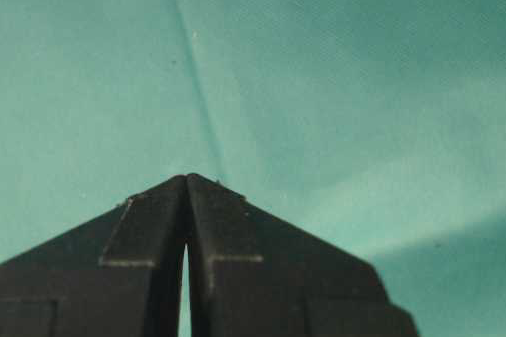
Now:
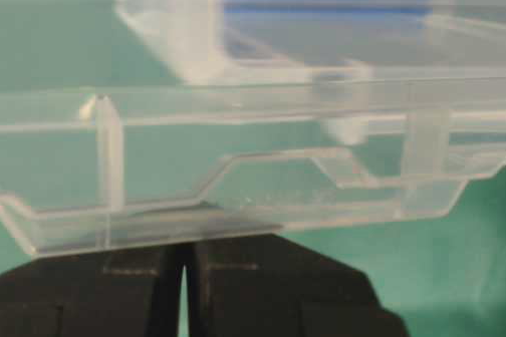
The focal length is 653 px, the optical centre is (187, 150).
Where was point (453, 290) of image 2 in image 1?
[467, 143]
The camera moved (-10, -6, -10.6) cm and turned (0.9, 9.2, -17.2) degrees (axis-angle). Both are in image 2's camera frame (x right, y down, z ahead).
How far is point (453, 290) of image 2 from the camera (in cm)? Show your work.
In image 1: (467, 143)
Lens distortion: small
With the camera's turn undone = (467, 143) rotated by (-0.9, -9.2, 17.2) degrees = (340, 217)
Disparity in x = 340 - 453 = -113 px
Pixels from centre = 340 - 187 = 153 px
Depth = (focal length * move right - pixels from centre * move ahead) / disparity = (653 * (-10) - 153 * (-10.6)) / (-113) = (-6530 - (-1621.8)) / (-113) = -4908.2 / (-113) = 43.4 cm
